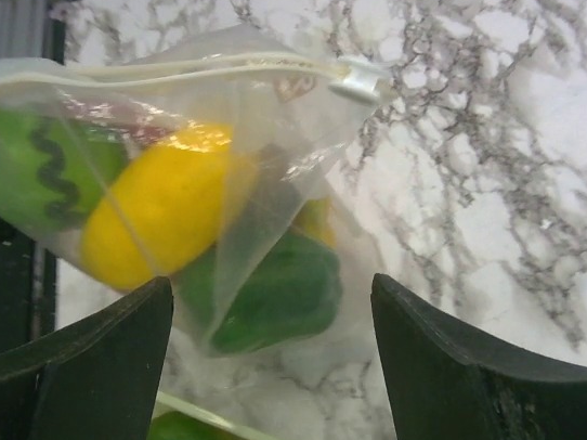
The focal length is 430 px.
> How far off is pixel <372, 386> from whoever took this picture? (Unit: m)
around 0.288 m
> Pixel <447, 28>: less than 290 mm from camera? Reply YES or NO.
NO
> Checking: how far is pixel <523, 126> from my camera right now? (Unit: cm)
around 35.2 cm
